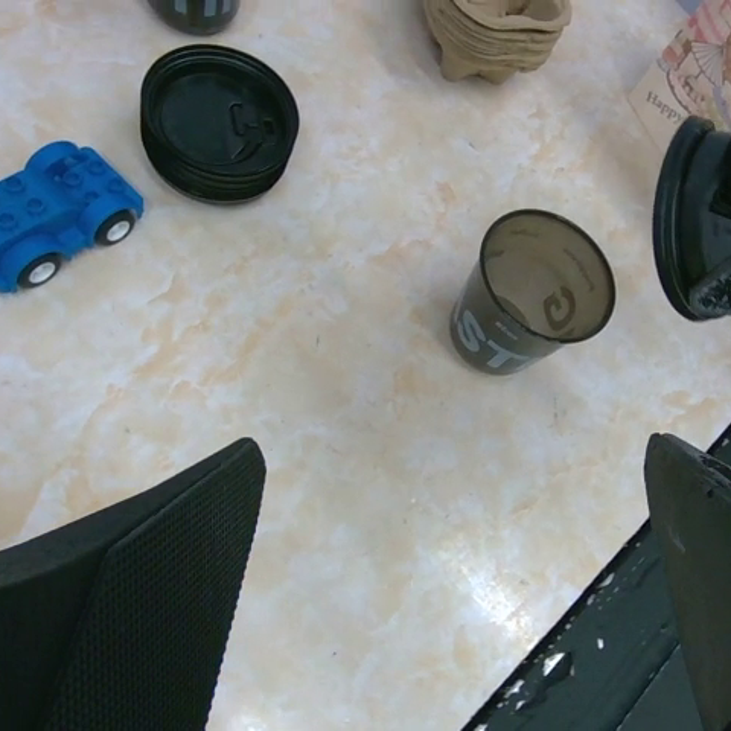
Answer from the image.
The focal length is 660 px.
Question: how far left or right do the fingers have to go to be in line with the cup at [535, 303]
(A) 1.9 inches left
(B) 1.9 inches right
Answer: (B) 1.9 inches right

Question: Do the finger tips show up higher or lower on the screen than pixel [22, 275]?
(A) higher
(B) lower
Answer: (B) lower

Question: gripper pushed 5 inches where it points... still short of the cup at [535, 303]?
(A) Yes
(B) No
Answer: (A) Yes

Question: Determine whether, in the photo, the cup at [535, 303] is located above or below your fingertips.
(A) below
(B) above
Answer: (B) above

